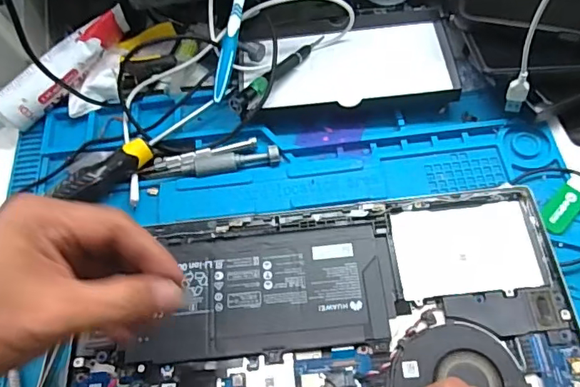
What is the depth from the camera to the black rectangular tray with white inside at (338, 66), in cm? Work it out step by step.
Opposite edges: (242, 77), (452, 51)
True size across the line of sight ~ 19.9 cm
Size in pixels = sqrt((452 - 242)**2 + (77 - 51)**2) = 212 px
Focal length ~ 500 px
Depth = focal length * true size / size in pixels = 500 * 19.9 / 212 = 46.9 cm
